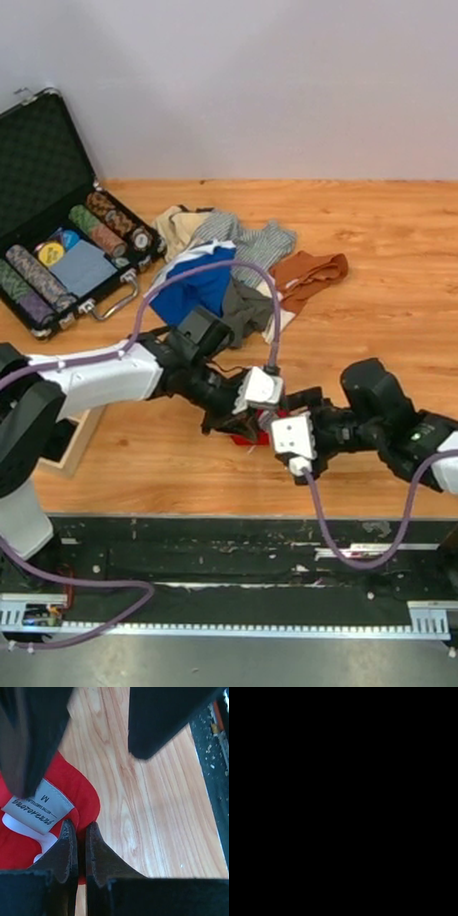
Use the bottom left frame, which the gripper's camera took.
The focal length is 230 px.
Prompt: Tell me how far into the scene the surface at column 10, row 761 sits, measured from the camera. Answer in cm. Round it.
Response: about 7 cm

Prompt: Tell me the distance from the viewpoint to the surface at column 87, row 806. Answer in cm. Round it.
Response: about 13 cm

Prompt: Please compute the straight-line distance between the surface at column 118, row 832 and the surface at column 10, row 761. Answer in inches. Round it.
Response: about 5 in

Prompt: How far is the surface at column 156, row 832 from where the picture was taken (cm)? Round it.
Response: about 20 cm

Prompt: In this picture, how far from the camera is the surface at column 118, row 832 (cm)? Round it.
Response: about 19 cm

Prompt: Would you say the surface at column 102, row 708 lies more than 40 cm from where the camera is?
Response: no

